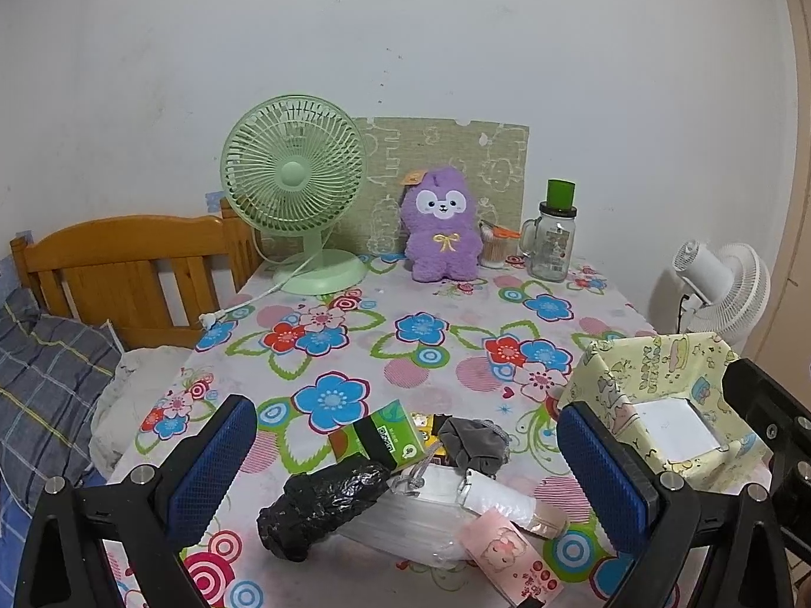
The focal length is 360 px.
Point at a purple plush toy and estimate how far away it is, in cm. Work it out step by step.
Location: (442, 224)
Opposite edges: (407, 229), (476, 221)
Span in the image = √((476 − 407)² + (229 − 221)²) = 69 px
Physical span ≈ 12.6 cm
Depth = focal length × physical span / span in the image = 360 × 12.6 / 69 = 65.7 cm
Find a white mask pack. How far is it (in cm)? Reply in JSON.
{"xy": [424, 514], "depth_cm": 23.6}
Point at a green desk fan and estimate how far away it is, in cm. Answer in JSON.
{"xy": [298, 190], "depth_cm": 47.9}
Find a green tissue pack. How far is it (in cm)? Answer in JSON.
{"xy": [383, 433], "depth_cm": 27.8}
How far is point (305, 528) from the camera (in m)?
0.208
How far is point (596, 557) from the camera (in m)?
0.201
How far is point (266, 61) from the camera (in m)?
0.574
